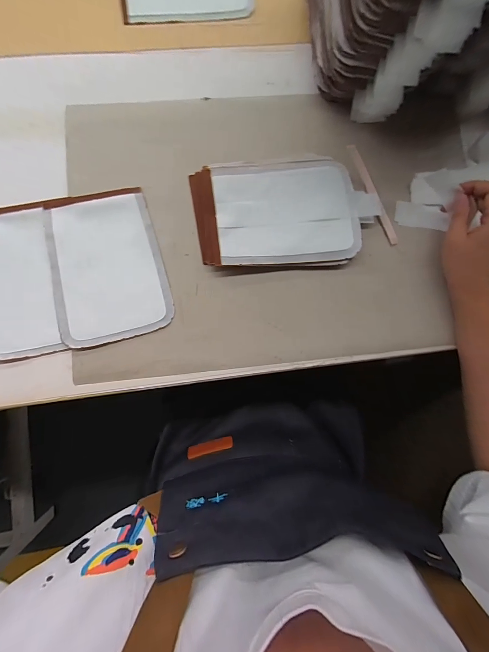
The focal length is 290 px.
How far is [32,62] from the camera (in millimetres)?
350

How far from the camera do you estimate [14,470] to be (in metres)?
0.87

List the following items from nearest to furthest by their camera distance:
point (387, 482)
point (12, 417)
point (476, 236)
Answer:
1. point (476, 236)
2. point (387, 482)
3. point (12, 417)

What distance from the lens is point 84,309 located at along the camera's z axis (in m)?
0.35

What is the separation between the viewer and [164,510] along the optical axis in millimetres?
280

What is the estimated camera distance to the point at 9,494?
0.87 meters

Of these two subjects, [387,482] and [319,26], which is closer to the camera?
[319,26]

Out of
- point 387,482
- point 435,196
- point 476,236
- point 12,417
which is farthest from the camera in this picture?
point 12,417

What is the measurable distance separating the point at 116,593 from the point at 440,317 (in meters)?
0.43

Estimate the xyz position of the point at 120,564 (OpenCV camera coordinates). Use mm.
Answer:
(-97, 184, 245)

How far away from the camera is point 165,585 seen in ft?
0.71

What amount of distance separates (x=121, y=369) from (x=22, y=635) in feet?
0.69

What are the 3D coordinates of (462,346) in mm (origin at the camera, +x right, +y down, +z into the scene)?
(277, 22, 374)

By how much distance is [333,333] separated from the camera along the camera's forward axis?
393mm

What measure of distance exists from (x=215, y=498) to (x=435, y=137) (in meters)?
0.53

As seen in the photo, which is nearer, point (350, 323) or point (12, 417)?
point (350, 323)

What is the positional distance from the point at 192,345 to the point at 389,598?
0.27 metres

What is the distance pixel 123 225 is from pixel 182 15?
12.20 inches

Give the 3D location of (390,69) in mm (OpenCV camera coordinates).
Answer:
(161, -285, 295)

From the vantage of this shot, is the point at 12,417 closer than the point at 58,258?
No

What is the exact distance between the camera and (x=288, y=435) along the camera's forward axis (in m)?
0.46

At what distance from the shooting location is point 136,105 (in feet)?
1.19

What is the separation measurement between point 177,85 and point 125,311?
1.111 feet
